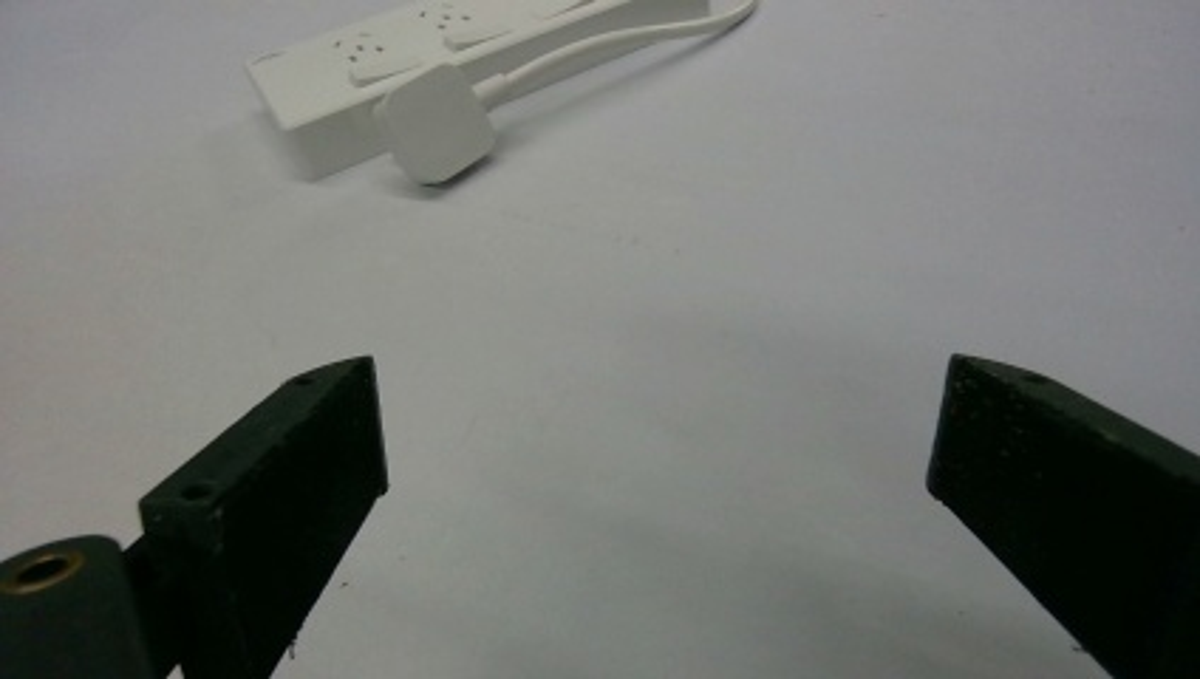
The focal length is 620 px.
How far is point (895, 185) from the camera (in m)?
0.207
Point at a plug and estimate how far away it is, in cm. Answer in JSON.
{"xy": [431, 114], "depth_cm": 22.5}
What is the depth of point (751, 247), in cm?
19.5
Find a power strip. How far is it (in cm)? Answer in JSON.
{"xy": [324, 77], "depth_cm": 26.5}
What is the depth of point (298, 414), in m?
0.073
